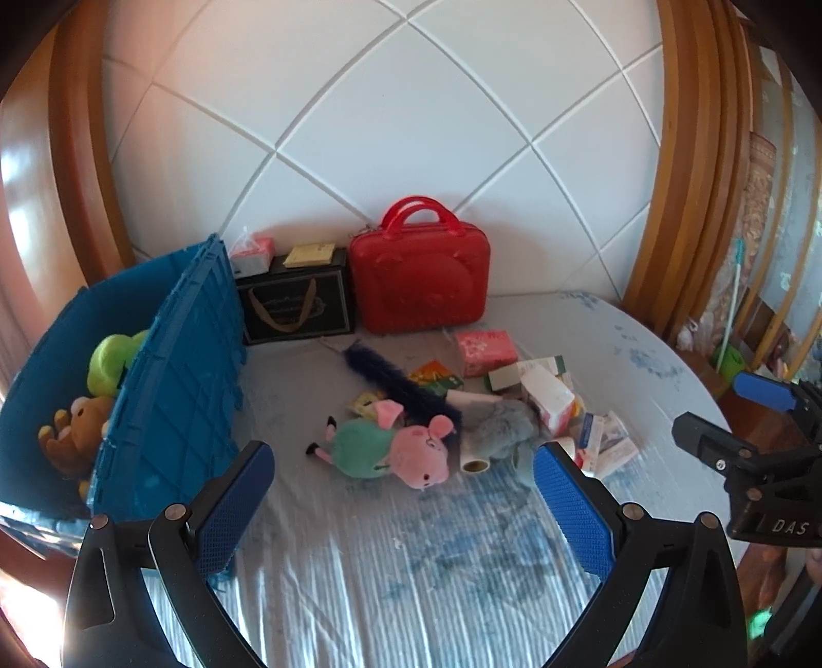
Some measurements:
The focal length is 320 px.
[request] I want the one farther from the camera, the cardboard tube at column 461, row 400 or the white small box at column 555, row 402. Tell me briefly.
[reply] The cardboard tube is further.
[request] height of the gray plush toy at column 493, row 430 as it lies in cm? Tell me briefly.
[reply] It's 11 cm tall.
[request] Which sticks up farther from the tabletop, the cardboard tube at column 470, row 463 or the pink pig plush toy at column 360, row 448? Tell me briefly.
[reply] The pink pig plush toy is taller.
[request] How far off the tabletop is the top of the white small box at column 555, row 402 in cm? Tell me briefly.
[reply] Its top is 12 cm up.
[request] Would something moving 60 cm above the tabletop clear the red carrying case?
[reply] yep
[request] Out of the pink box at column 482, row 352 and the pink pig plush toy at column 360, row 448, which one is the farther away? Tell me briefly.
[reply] The pink box, I'd say.
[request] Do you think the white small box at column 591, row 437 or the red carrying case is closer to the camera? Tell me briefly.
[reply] Should be the white small box.
